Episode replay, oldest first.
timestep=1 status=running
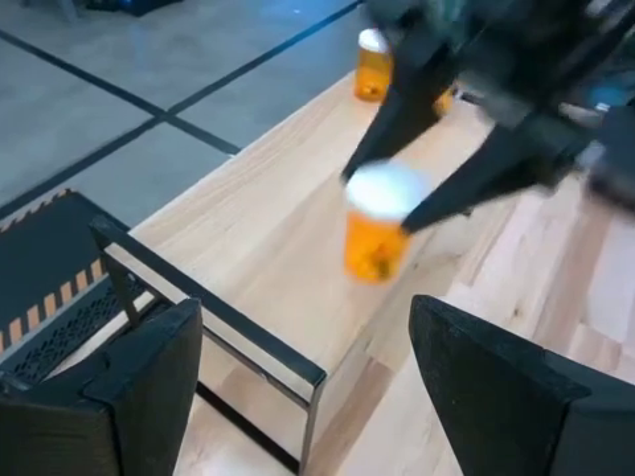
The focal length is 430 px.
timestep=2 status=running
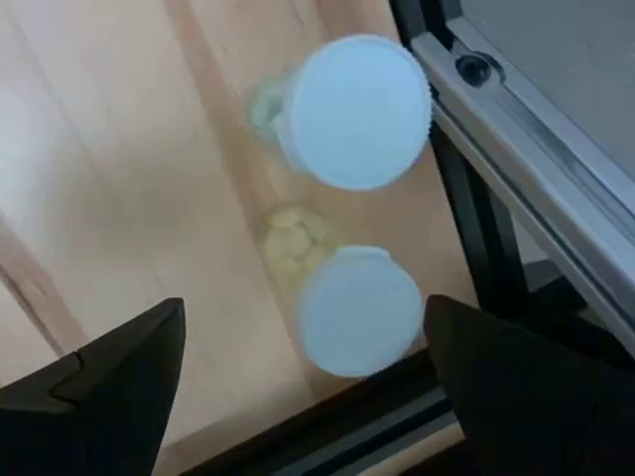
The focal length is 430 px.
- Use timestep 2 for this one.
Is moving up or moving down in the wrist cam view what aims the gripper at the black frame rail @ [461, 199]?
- Go up to aim at the black frame rail @ [461, 199].
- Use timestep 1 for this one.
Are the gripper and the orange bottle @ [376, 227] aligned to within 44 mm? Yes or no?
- No.
